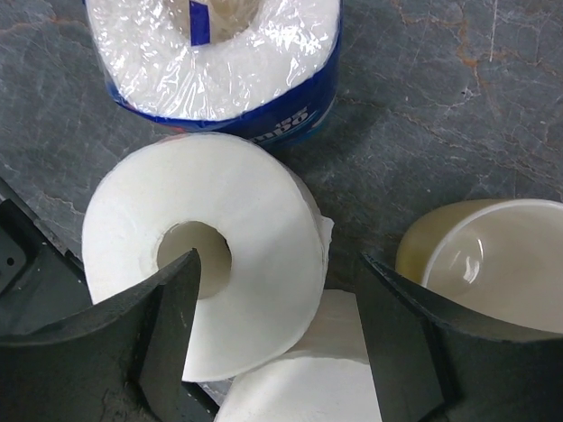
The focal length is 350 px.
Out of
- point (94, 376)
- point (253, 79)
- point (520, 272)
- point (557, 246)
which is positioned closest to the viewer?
point (94, 376)

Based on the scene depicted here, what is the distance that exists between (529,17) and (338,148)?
0.475ft

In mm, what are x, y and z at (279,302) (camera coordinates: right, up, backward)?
(-1, -39, -150)

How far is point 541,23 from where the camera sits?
0.22 metres

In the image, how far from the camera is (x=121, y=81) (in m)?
0.14

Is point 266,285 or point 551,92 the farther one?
point 551,92

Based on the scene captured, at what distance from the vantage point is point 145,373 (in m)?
0.09

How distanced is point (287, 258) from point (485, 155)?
166 millimetres

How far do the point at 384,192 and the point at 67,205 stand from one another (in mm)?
239

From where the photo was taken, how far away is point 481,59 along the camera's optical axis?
0.749 ft

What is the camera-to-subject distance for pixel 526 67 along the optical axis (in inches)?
8.86

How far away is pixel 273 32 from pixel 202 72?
0.103 feet

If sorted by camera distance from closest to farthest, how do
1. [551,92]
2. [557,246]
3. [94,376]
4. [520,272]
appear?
[94,376]
[557,246]
[520,272]
[551,92]

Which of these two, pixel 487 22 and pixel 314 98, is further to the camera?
pixel 487 22

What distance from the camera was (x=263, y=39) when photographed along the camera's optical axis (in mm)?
135

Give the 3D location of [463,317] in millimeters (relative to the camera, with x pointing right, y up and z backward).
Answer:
(42, -25, -80)

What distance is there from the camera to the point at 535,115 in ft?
0.74

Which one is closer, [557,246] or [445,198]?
[557,246]

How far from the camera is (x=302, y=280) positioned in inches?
5.83

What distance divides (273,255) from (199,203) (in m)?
0.04

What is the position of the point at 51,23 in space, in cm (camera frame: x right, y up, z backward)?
(-17.6, 14.3, -26.7)

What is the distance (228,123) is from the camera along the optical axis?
14.2 centimetres

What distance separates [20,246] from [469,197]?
0.33 m
